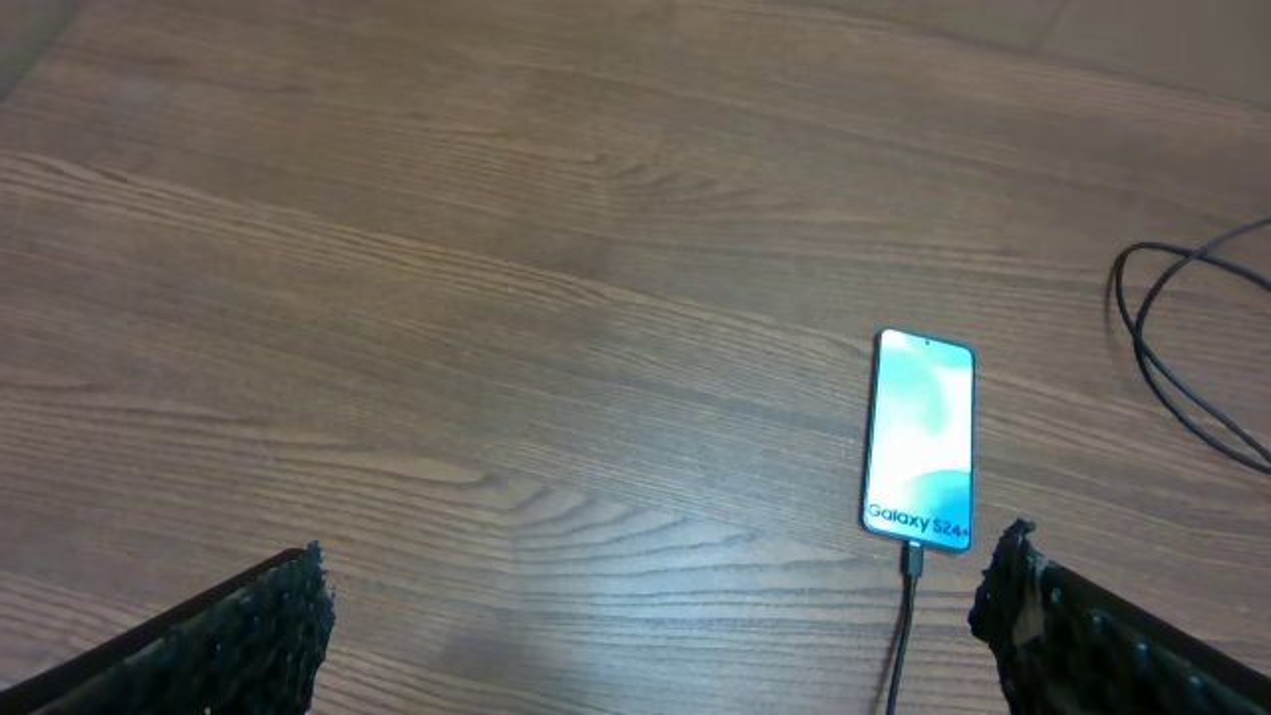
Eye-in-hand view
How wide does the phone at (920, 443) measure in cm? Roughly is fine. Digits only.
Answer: 8
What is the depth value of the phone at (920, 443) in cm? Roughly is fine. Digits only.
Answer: 46
